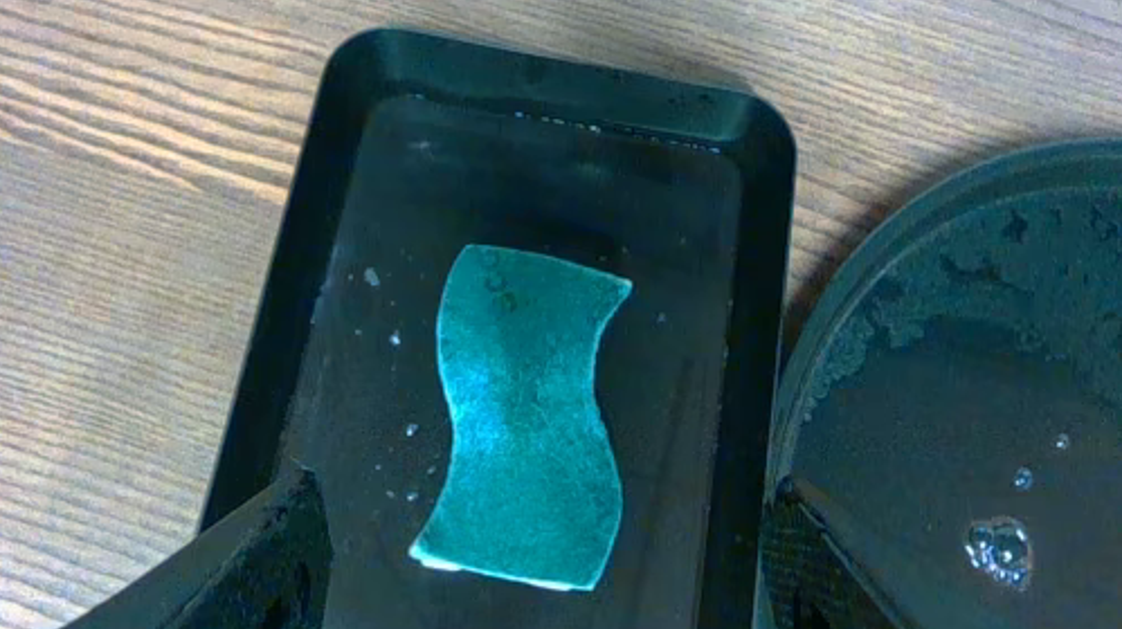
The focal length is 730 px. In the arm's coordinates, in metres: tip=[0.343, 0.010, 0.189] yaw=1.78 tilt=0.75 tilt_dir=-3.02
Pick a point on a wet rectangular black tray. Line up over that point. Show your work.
Wet rectangular black tray: at (603, 167)
Where the gripper would land: (506, 486)
Offset right in the image ≈ 0.039 m
Offset up in the image ≈ 0.133 m
Image right, in the arm's axes = (cos(yaw), sin(yaw)) = (cos(1.78), sin(1.78)) = (-0.208, 0.978)
Image up, in the arm's axes = (-sin(yaw), cos(yaw)) = (-0.978, -0.208)
Move = offset right × image right + offset up × image up = 0.039 × (-0.208, 0.978) + 0.133 × (-0.978, -0.208) = (-0.138, 0.010) m
Target = tip + move = (0.343, 0.010) + (-0.138, 0.010) = (0.205, 0.020) m
Distance to move = √((-0.138)² + 0.010²) = 0.138 m
Lined up to begin with (within 0.02 m)? 0.138 ≥ 0.02, so no
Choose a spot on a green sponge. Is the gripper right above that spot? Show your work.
Green sponge: at (525, 522)
Where the gripper would land: (506, 486)
Offset right in the image ≈ 0.007 m
Offset up in the image ≈ -0.012 m
Image right, in the arm's axes = (cos(yaw), sin(yaw)) = (cos(1.78), sin(1.78)) = (-0.208, 0.978)
Image up, in the arm's axes = (-sin(yaw), cos(yaw)) = (-0.978, -0.208)
Move = offset right × image right + offset up × image up = 0.007 × (-0.208, 0.978) + (-0.012) × (-0.978, -0.208) = (0.010, 0.009) m
Target = tip + move = (0.343, 0.010) + (0.010, 0.009) = (0.353, 0.019) m
Distance to move = √(0.010² + 0.009²) = 0.013 m
Lined up (within 0.02 m)? 0.013 < 0.02, so yes
